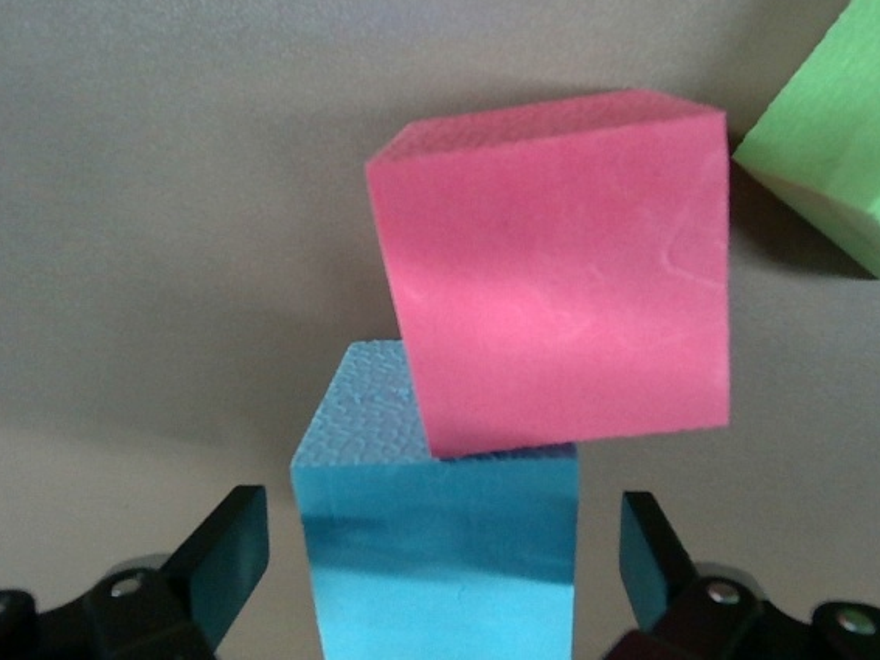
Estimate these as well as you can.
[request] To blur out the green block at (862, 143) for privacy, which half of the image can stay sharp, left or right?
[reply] Left.
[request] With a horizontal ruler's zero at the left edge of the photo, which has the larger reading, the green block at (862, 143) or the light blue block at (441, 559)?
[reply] The green block.
